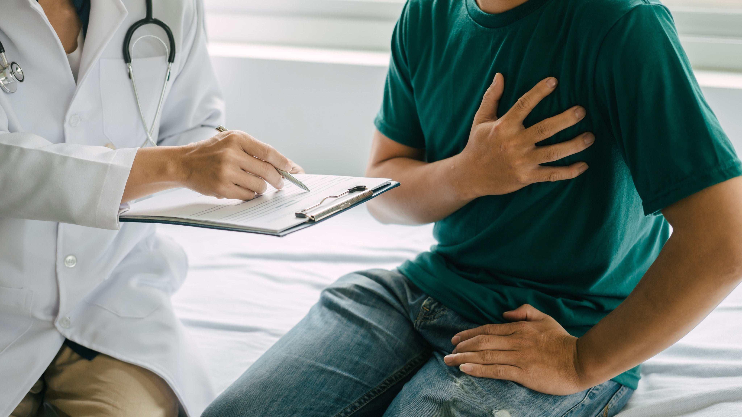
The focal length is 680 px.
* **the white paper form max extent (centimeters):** 28.9
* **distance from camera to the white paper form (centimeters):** 71.2
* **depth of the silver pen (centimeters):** 76.1
